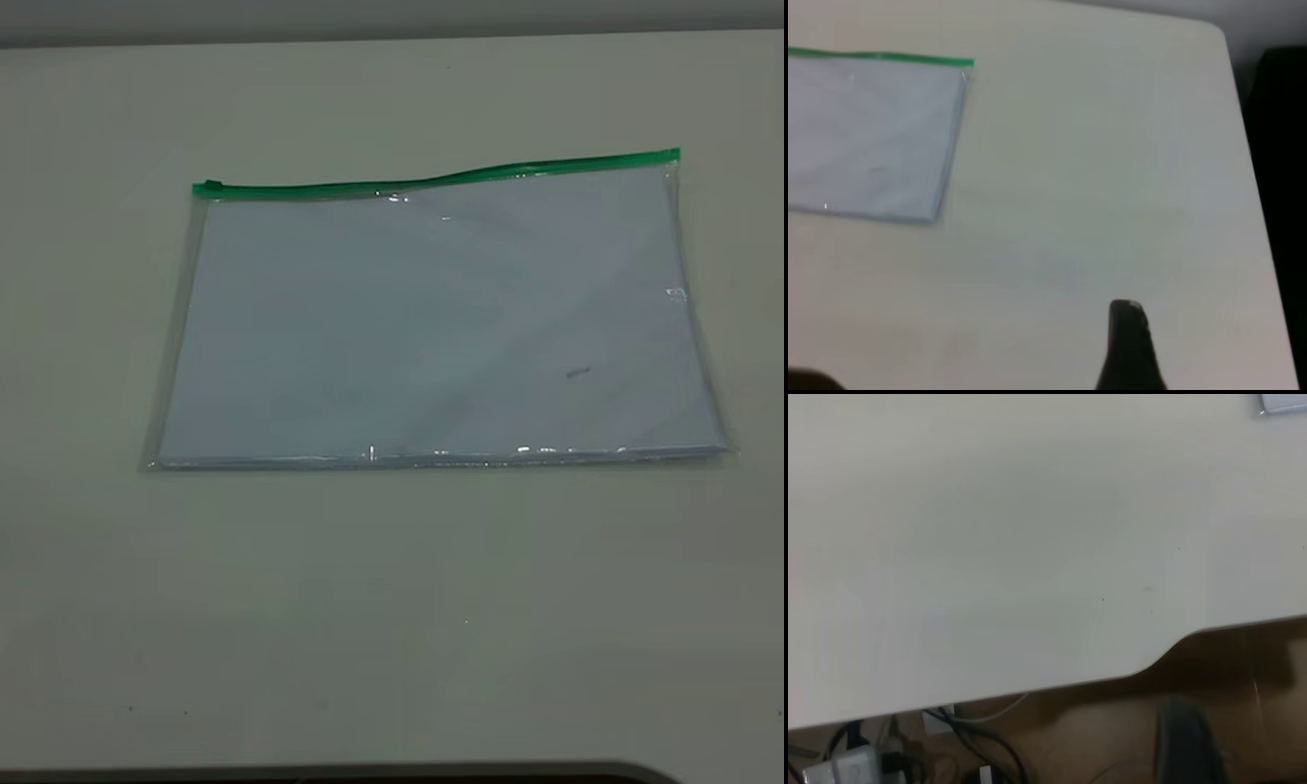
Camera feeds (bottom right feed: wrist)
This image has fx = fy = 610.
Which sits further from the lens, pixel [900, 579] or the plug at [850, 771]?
The plug at [850, 771].
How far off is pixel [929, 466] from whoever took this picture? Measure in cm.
47.7 centimeters.
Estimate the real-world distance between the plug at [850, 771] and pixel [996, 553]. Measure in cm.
77.7 centimeters.
